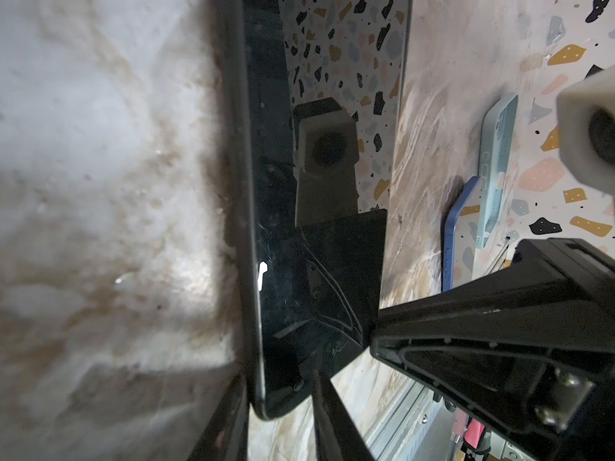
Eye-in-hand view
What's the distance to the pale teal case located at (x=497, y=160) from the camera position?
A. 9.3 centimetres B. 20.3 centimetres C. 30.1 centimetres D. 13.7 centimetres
C
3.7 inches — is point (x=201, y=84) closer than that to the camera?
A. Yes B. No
A
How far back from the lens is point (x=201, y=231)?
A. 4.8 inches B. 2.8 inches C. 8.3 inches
B
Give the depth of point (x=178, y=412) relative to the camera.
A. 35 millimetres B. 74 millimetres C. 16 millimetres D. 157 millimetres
B
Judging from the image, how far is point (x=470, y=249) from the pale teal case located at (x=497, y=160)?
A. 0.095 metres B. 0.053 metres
A
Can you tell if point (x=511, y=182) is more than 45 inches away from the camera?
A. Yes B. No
B
